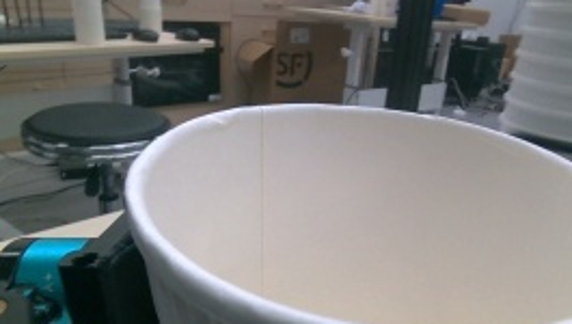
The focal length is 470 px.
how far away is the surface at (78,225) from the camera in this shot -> 42.0cm
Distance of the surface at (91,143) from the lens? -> 100.3cm
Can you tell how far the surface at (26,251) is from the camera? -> 8.0cm
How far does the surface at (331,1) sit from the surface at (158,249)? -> 330.3cm
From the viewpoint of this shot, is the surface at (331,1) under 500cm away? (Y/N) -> Y
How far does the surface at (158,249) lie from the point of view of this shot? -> 5.7cm
